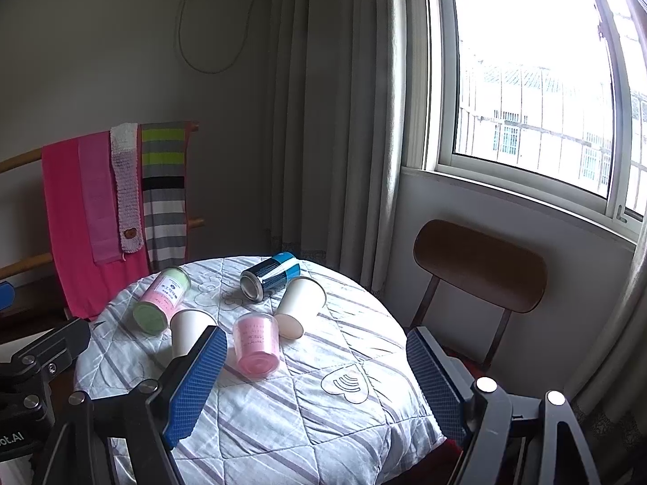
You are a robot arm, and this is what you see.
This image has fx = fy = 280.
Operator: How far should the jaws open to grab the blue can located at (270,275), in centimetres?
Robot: 5.9 cm
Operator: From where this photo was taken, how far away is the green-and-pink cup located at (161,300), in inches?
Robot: 15.0 in
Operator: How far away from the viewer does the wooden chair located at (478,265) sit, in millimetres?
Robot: 694 mm
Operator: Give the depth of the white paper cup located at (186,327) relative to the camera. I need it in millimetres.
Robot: 327 mm
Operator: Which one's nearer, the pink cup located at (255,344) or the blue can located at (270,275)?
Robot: The pink cup
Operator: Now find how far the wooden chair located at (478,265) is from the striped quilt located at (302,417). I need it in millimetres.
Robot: 657 mm
